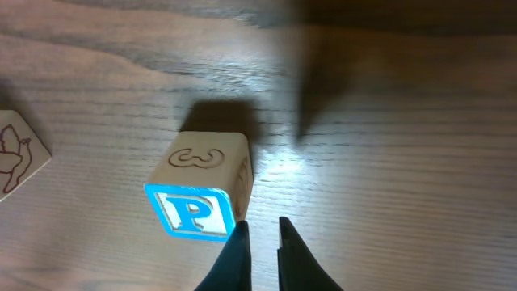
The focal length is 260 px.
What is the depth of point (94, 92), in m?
0.105
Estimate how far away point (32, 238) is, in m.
0.204
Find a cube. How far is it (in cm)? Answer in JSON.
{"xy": [199, 182], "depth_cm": 8.7}
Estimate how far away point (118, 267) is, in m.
0.212
